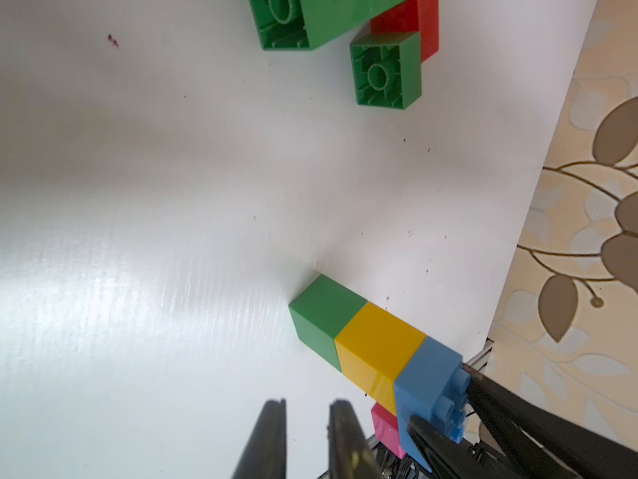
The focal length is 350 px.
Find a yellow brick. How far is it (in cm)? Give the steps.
Pixel: (378, 342)
Opposite edges: (359, 386), (400, 320)
Size in pixels = sqrt((400 - 359)^2 + (386 - 320)^2) = 78 px
Actual size: about 4.1 cm
Distance from the camera = focal length * actual size / size in pixels = 350 * 4.1 / 78 = 18.4 cm
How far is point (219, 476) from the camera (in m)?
0.210
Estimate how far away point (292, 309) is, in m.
0.210
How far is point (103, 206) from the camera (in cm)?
12.4
